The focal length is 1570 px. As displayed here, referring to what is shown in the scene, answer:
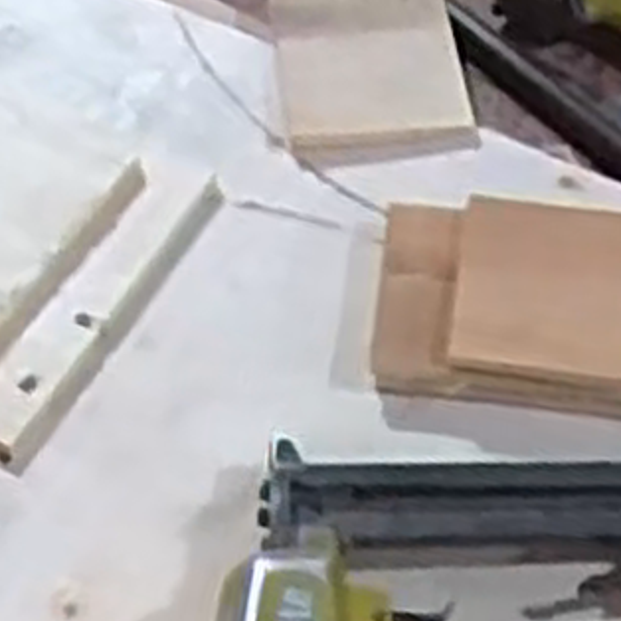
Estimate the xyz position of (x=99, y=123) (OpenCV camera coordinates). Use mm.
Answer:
(-103, -92, 764)

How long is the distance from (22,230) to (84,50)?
0.411ft

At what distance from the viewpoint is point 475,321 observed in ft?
2.17

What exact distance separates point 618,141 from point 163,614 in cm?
33.6

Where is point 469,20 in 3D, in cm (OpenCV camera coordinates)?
(8.3, -15.2, 82.0)

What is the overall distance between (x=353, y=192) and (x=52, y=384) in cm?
17.0

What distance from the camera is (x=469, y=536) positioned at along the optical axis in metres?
0.62

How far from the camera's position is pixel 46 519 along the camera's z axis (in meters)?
0.65

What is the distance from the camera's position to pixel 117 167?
2.402 ft

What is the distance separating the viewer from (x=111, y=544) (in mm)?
639

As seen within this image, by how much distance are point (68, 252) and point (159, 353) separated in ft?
0.21

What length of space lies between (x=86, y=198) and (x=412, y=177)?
153 millimetres

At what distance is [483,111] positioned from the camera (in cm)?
79.5

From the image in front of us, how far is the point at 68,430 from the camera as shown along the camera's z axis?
2.194 ft

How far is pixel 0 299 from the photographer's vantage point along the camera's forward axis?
68.5 cm

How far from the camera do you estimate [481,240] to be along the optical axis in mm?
684

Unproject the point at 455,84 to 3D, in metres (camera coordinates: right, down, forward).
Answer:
(0.071, -0.111, 0.769)

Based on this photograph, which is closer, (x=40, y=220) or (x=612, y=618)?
(x=612, y=618)

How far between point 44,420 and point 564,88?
0.32 meters
